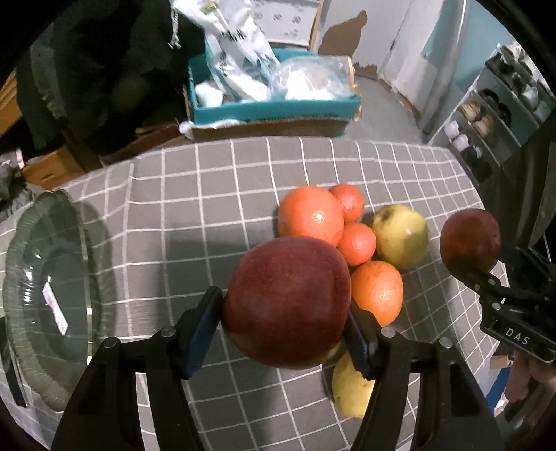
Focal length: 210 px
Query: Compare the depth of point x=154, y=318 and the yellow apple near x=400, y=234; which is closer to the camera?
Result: point x=154, y=318
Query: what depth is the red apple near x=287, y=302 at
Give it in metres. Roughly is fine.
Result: 0.08
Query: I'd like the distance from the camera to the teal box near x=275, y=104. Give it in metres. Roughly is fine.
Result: 0.33
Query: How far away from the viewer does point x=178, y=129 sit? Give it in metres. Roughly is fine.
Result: 0.54
